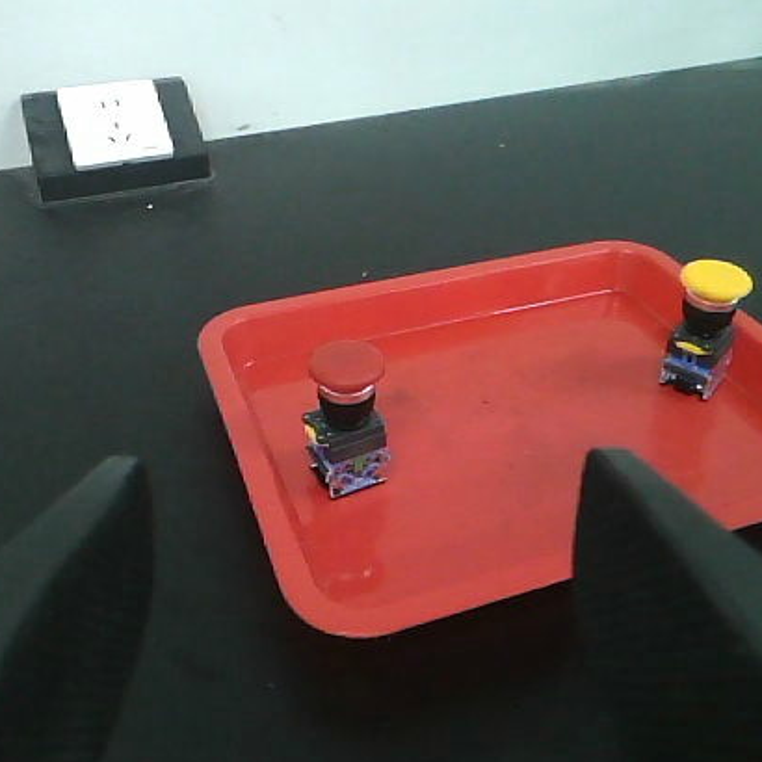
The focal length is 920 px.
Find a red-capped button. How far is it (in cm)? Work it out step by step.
Position in the image: (342, 367)
Opposite edges: (309, 367), (383, 367)
Size in pixels = 383 - 309 = 74 px
True size ≈ 3.7 cm
Distance from the camera = focal length * true size / size in pixels = 920 * 3.7 / 74 = 46.0 cm
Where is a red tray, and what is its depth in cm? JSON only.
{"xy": [525, 357], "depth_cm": 59.4}
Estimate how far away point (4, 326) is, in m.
0.633
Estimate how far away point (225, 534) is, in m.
0.461
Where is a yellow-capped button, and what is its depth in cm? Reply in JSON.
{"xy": [714, 279], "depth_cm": 52.6}
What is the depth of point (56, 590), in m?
0.085
